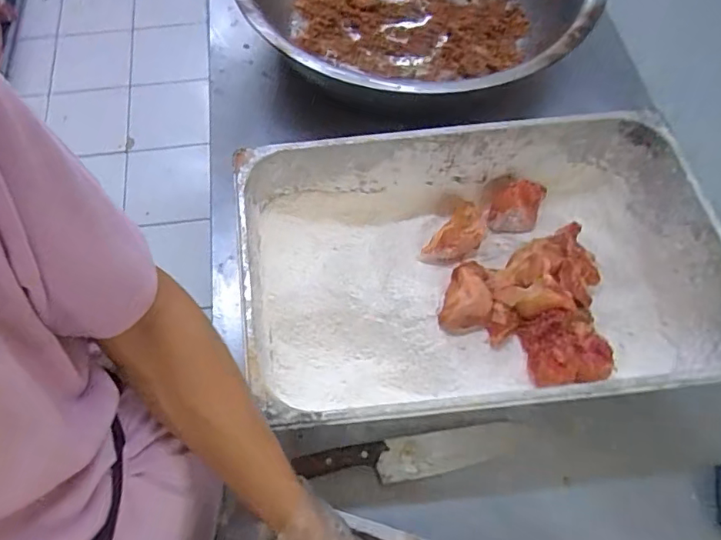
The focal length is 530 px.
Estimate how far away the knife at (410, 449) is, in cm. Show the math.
Edges: (299, 474), (519, 439)
True size across the view ≈ 25.5 cm
Size in the image = √((519 - 299)² + (474 - 439)²) = 223 px
Depth = focal length × true size / size in the image = 530 × 25.5 / 223 = 60.6 cm
